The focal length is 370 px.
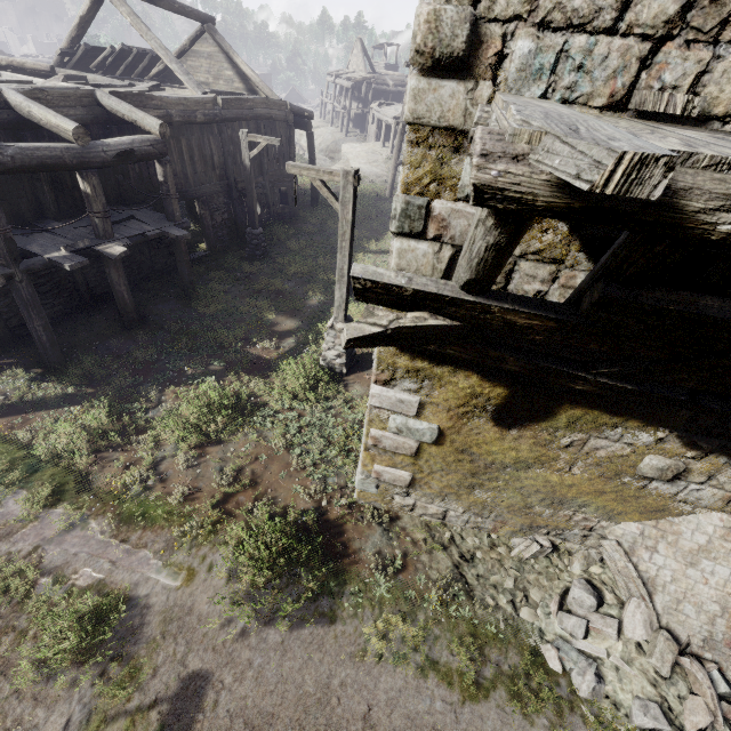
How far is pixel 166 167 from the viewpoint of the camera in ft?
35.5

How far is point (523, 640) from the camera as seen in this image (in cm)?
534

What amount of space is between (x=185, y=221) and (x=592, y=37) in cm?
1231

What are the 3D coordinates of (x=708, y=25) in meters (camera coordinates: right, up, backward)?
(2.28, 2.26, -2.43)

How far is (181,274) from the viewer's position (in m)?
12.6

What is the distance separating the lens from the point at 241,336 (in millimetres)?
11625

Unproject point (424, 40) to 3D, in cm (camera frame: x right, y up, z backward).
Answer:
(44, 244, -274)

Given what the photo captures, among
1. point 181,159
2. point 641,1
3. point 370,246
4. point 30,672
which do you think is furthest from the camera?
point 370,246

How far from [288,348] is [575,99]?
9673 millimetres

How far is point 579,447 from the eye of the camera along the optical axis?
4895 millimetres

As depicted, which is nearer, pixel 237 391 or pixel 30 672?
pixel 30 672

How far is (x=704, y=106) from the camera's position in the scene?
2.67 m

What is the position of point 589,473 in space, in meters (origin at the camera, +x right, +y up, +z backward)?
(3.14, -1.51, -5.12)

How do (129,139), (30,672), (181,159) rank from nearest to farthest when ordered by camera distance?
1. (30,672)
2. (129,139)
3. (181,159)

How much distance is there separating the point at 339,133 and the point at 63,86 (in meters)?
38.5

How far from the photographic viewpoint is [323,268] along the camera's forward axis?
52.1ft

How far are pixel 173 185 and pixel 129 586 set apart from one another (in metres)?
10.7

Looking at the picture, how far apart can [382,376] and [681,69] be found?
3827 millimetres

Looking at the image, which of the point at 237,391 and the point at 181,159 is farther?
the point at 181,159

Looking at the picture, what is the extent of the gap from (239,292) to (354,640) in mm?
11832

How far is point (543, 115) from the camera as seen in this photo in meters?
1.59

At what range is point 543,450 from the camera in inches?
199

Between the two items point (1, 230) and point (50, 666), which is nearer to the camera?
point (50, 666)
